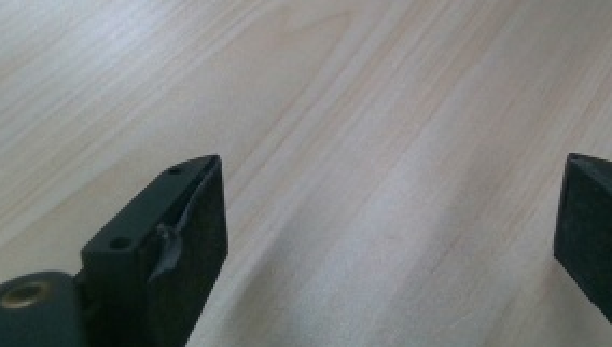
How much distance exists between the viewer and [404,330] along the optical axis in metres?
0.114

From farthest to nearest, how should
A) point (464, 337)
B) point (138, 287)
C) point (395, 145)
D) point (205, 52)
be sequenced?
point (205, 52) > point (395, 145) > point (464, 337) > point (138, 287)

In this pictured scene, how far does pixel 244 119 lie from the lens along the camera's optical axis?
150 mm

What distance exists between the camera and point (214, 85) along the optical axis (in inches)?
6.22

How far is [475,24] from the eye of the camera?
15.4 centimetres

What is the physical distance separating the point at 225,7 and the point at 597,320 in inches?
6.10

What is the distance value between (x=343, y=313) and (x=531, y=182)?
0.063m

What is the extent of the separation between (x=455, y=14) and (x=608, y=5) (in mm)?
52

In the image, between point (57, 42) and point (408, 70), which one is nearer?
point (408, 70)

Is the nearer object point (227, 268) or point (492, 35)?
point (227, 268)

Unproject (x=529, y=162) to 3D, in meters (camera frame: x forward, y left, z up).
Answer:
(0.128, -0.064, 0.003)

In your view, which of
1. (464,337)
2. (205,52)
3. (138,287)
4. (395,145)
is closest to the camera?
(138,287)

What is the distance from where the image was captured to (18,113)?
0.165m

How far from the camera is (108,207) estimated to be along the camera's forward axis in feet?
0.467

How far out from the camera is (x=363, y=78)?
150 mm

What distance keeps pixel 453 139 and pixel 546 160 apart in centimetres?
2.7

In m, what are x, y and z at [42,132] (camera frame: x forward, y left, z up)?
(0.159, 0.086, 0.014)

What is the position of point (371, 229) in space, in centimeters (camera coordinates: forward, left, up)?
(12.7, -1.8, -1.5)

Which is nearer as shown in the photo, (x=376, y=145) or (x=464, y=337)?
(x=464, y=337)

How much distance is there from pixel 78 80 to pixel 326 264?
4.34 inches

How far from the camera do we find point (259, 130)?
0.483ft

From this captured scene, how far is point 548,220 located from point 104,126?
0.451 feet

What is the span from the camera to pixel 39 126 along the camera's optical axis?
0.527 ft
